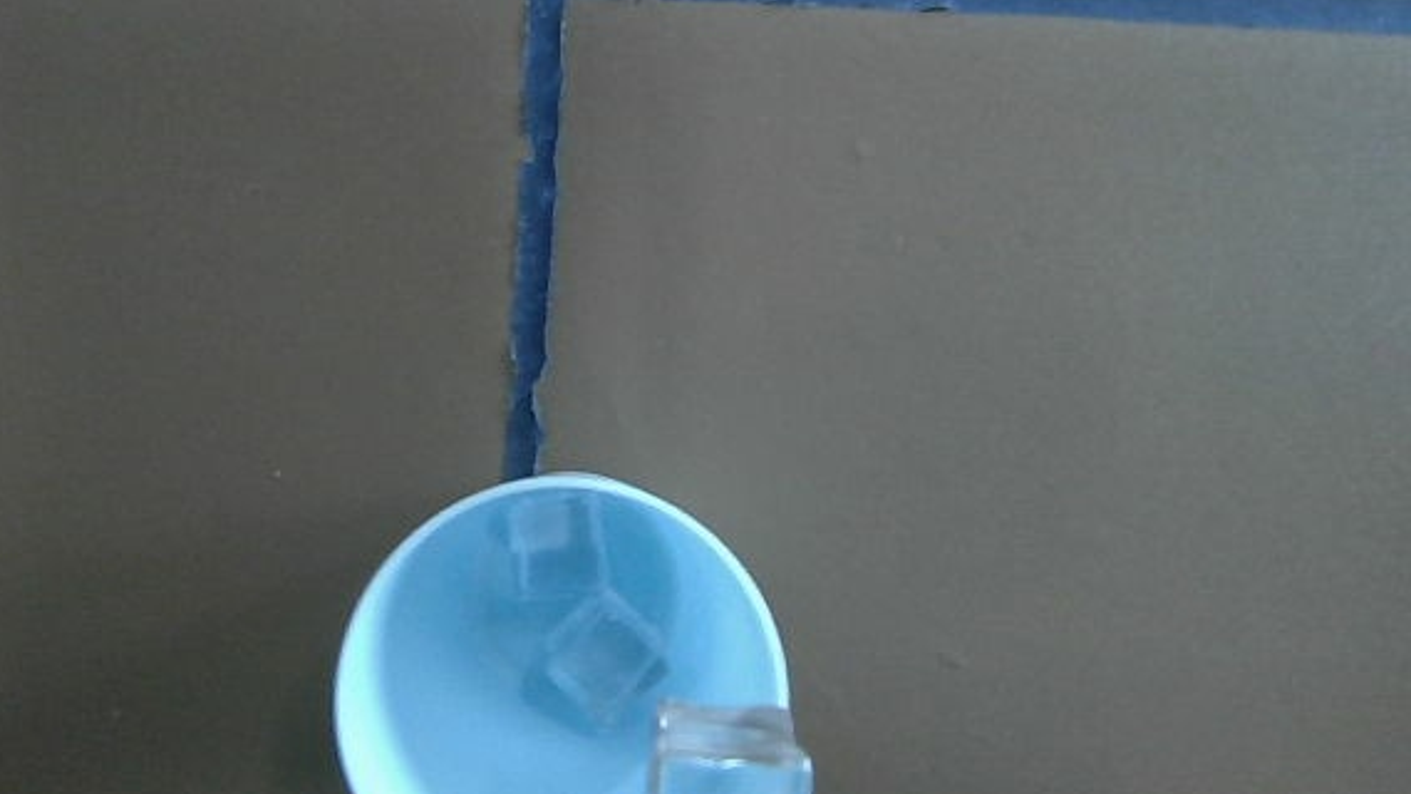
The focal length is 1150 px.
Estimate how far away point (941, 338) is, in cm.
28.2
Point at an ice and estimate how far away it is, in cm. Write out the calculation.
Pixel: (730, 770)
Opposite edges: (650, 785), (808, 793)
Apparent size = √((808 - 650)² + (793 - 785)²) = 158 px
Real size ≈ 2.1 cm
Distance from the camera = focal length · real size / apparent size = 1150 · 2.1 / 158 = 15.3 cm
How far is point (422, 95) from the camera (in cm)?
28.4
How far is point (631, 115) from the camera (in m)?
0.28
